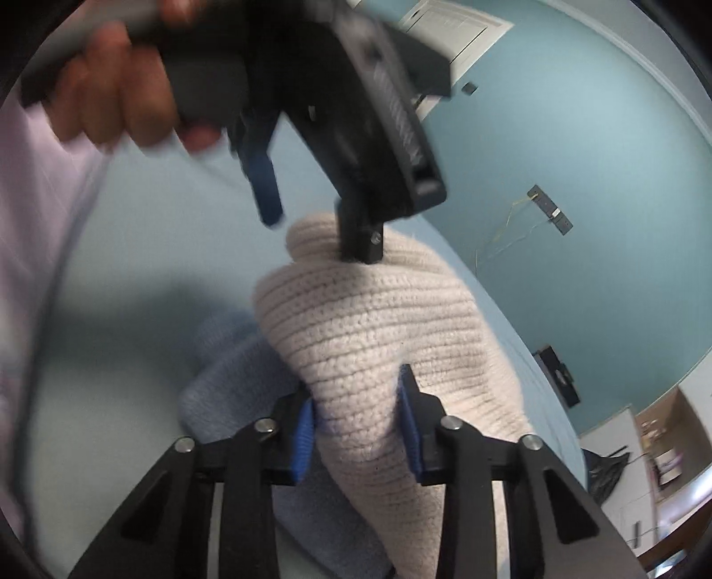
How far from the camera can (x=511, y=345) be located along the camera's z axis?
27.93 inches

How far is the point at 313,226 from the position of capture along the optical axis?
0.408 feet

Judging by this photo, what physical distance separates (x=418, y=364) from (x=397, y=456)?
1.70 inches

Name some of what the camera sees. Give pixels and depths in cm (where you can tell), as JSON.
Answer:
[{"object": "cream knit", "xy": [378, 347], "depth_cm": 10.5}, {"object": "blue knit", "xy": [231, 369]}]

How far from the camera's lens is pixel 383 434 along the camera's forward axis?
3.82 inches

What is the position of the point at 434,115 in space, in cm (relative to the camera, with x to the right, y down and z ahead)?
(50.7, -126.2, 146.1)

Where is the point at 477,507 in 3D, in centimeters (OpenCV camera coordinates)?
(2.7, 4.5, 4.4)

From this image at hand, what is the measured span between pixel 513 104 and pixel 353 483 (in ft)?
6.285

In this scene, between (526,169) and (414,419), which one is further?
(526,169)

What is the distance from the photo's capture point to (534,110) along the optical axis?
42.31 inches

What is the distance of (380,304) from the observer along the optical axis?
0.109 m

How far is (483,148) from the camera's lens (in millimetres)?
1357

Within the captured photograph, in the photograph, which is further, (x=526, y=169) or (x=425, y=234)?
(x=526, y=169)

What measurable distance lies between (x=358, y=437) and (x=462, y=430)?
4.1 centimetres

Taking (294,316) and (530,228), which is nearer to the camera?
(294,316)

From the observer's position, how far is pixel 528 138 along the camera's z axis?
116.5 cm

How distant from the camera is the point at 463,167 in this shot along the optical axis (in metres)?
1.472
